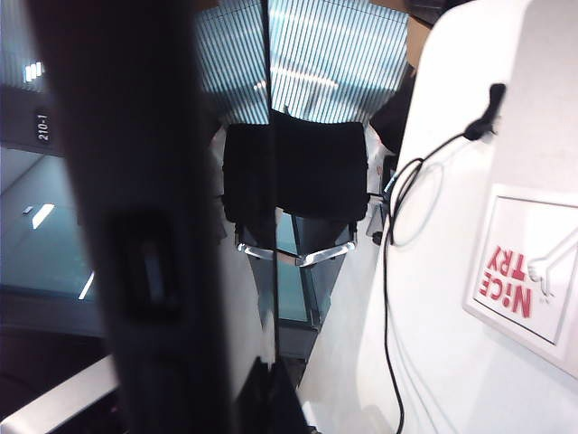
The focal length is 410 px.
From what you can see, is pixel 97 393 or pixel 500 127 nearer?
pixel 97 393

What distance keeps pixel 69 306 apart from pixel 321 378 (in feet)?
6.08

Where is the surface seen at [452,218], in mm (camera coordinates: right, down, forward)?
(145, 2, 378)

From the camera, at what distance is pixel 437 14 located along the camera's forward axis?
1530 mm

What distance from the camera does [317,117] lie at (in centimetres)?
220.5

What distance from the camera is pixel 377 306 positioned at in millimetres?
495

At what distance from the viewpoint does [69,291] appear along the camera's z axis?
297.8 centimetres

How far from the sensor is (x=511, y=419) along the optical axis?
0.27 m

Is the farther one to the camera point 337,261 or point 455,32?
point 337,261

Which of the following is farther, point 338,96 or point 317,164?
point 338,96

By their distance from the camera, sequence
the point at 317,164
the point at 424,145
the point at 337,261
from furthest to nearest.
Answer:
the point at 337,261
the point at 317,164
the point at 424,145

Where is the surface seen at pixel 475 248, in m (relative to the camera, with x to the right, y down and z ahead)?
(0.136, 0.024, 0.311)

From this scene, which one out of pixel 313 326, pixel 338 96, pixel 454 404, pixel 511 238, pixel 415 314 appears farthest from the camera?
pixel 313 326

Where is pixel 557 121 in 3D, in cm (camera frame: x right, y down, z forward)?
(16.0, -5.7, 25.1)

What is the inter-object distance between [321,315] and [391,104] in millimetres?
1468

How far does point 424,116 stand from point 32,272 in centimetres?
325.3

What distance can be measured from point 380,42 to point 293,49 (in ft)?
1.41

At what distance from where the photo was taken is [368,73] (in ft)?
6.83

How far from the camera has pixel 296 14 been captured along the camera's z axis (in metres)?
1.99

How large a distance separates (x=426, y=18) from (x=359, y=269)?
119.9 cm

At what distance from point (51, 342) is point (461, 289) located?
10.378 feet

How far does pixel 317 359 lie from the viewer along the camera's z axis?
8.706 feet

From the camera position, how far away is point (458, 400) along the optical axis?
33.0 centimetres
